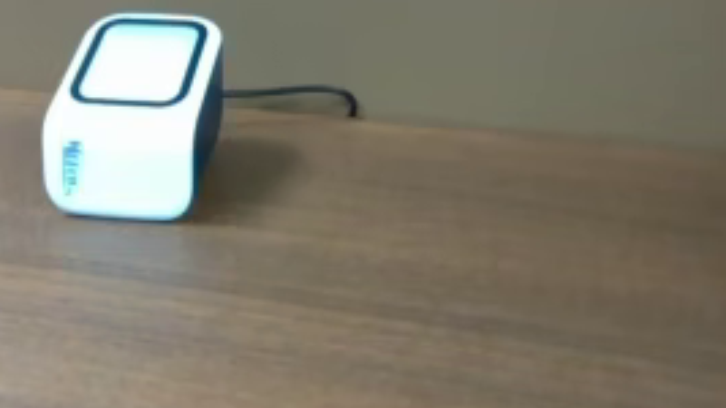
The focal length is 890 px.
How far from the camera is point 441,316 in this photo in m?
0.441

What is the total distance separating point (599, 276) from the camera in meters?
0.477

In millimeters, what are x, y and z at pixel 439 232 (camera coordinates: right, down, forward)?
(43, 15, 511)

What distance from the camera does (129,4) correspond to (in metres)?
0.634

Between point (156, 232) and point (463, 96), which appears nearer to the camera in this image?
point (156, 232)

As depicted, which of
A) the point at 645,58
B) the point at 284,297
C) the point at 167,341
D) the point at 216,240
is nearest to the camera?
the point at 167,341

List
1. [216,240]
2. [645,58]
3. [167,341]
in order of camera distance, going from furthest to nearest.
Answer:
[645,58], [216,240], [167,341]

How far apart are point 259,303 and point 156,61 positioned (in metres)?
0.175

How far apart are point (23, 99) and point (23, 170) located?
122 millimetres

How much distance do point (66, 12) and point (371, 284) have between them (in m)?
0.345

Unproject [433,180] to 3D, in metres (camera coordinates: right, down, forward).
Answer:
(0.044, -0.016, 0.564)

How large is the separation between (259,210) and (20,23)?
0.278 m

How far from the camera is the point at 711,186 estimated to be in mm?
566

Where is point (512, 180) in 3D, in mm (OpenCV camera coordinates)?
(94, -16, 567)

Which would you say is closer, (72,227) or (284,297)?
(284,297)

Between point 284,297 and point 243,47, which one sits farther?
point 243,47

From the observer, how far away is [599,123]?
62.1cm

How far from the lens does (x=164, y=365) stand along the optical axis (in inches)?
15.79

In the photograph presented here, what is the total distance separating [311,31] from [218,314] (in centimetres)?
25.8

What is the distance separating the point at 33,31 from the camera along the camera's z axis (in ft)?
2.156

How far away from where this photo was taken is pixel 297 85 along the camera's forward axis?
25.37 inches

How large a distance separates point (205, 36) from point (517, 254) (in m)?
0.232

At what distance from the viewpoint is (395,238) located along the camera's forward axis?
504 millimetres
